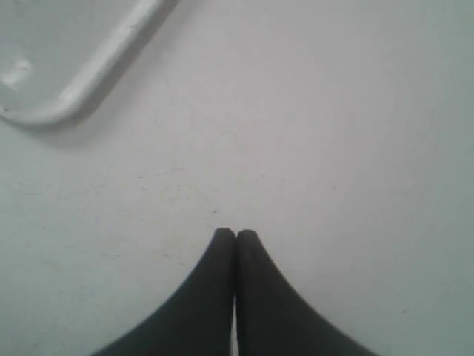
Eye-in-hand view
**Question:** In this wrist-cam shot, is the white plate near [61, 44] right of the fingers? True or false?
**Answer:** False.

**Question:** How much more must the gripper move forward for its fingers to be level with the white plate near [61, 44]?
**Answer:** 7.0 inches.

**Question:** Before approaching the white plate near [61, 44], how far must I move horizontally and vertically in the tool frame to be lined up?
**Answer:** Left: 4.8 inches; up: 2.3 inches.

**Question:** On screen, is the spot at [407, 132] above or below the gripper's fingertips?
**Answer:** Above.

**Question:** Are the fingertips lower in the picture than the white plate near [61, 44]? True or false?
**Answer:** True.

